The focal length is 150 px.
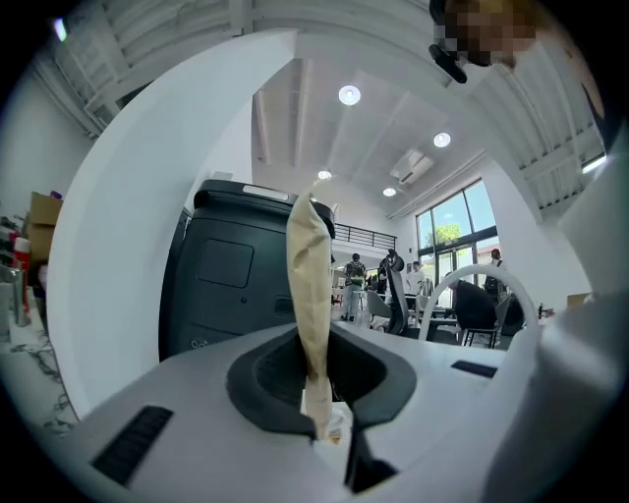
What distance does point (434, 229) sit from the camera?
15.778ft

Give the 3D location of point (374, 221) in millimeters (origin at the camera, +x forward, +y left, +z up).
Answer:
(6106, -2598, 1314)

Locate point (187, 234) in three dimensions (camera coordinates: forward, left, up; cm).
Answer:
(38.0, 40.0, 5.5)

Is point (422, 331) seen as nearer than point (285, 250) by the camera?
Yes

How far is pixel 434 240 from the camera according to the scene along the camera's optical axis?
15.627 ft

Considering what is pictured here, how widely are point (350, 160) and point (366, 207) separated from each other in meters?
2.101

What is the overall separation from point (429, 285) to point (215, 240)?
19.355 ft

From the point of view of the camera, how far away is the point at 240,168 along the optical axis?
2.040 metres

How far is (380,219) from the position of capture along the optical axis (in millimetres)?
6164

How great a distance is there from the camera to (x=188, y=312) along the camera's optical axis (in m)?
0.322

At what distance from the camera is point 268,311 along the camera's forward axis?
38.1 centimetres

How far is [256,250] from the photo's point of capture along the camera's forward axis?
1.324ft

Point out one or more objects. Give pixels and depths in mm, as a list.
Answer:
- toothbrush [310,285]: 82 mm

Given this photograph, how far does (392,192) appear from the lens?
5.200 meters

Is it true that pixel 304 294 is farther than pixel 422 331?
No

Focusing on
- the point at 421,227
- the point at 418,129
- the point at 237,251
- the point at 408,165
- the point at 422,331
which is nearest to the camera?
the point at 422,331

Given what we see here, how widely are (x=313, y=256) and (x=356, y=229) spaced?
622.6cm

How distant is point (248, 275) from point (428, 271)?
638.6 cm
